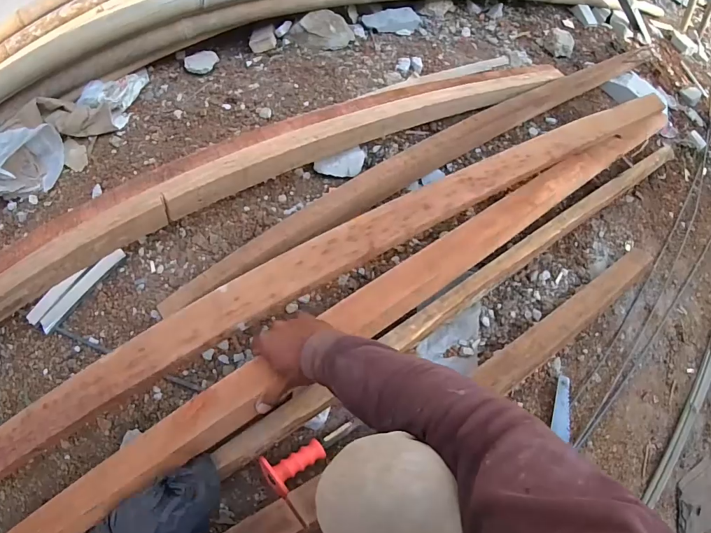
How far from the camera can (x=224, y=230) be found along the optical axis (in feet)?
2.57

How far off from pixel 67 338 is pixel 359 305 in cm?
54.9

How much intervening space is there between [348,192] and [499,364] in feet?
1.31

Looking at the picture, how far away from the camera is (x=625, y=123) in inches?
35.36

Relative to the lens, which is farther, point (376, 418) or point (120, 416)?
point (120, 416)

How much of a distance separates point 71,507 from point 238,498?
0.27m

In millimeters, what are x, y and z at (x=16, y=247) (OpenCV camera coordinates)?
(-533, -51, 524)

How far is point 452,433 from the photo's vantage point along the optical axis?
32.4 cm

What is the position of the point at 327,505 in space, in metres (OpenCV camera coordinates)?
(-0.024, 0.180, 0.291)

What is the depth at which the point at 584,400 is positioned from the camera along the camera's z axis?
2.435ft

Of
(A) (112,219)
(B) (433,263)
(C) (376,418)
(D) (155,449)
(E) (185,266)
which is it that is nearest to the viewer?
(C) (376,418)

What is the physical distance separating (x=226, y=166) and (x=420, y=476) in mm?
556

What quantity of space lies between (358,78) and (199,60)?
400 mm

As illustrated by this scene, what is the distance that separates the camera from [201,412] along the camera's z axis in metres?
0.53

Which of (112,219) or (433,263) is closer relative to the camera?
(112,219)

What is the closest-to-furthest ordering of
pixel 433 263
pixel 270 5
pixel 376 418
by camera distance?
pixel 376 418 → pixel 433 263 → pixel 270 5

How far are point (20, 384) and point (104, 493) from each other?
0.34 meters

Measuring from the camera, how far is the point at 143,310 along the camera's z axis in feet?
2.27

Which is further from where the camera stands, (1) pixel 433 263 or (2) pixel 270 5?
(2) pixel 270 5

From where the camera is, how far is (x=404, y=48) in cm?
109.9

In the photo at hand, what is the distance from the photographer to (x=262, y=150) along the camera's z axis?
69.0 centimetres

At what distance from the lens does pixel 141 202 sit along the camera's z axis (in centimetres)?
58.6

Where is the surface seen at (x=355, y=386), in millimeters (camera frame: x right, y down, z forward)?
(-1, 122, 428)
